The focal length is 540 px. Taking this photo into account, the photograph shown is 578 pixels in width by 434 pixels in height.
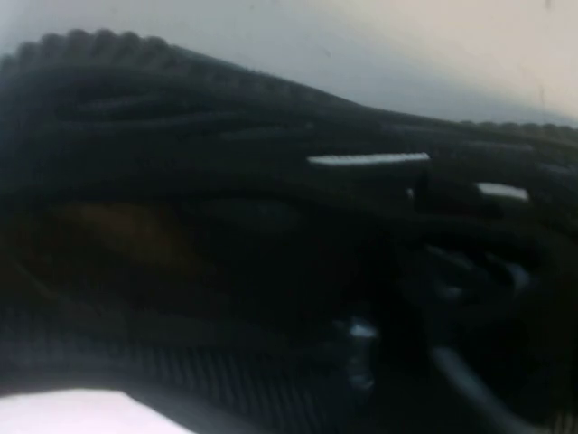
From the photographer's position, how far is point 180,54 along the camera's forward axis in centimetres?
15.4

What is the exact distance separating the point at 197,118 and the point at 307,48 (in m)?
0.04

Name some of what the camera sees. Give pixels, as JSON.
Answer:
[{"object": "shoe", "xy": [272, 227]}]

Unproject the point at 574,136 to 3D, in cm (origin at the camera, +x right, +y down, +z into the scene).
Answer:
(8.3, -2.5, 15.5)

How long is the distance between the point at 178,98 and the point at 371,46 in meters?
0.06

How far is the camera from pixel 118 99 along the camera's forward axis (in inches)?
5.67

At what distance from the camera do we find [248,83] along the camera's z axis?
0.15 meters

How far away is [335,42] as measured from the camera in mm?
155

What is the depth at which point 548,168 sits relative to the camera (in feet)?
0.48

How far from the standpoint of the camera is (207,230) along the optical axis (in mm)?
154

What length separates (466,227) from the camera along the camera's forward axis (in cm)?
15.4

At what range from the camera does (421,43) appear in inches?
6.06

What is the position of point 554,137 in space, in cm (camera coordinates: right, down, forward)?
(7.6, -2.4, 15.1)

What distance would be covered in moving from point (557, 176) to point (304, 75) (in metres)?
0.07

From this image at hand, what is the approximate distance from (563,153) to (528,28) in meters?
0.04
